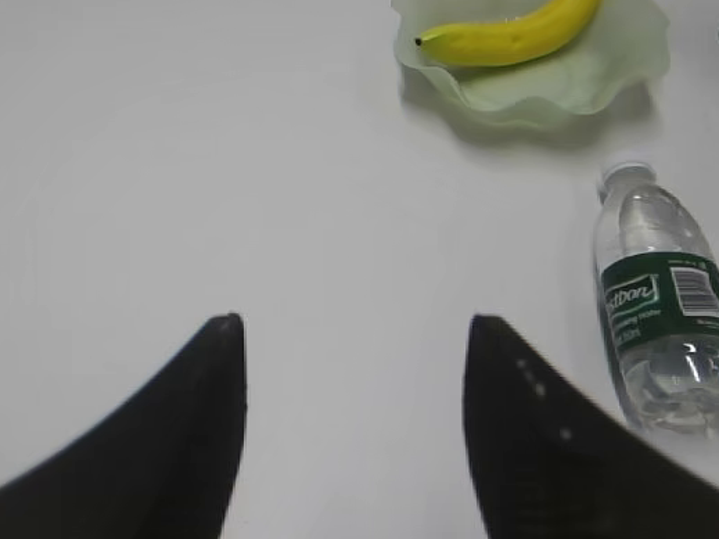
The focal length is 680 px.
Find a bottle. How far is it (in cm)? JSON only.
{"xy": [687, 373], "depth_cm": 32.7}
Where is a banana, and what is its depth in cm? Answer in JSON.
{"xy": [524, 39], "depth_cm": 54.7}
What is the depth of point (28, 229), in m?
0.45
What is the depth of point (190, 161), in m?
0.49
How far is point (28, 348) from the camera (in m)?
0.39
